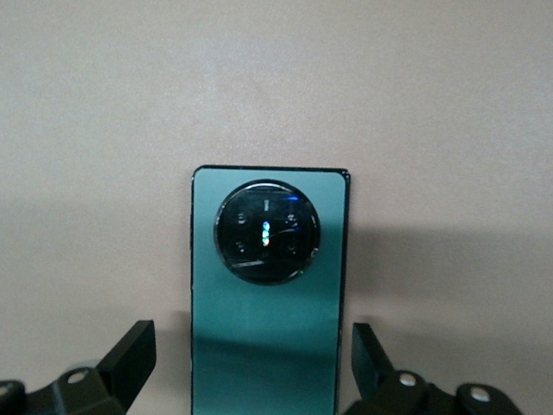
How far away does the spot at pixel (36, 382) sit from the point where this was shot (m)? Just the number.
0.178
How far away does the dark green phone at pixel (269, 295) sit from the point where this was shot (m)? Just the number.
0.152
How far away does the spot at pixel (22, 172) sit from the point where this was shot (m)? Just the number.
0.170
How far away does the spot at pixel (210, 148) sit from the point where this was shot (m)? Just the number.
0.162
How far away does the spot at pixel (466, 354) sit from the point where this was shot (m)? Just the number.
0.159
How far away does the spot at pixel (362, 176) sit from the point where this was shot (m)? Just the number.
0.157
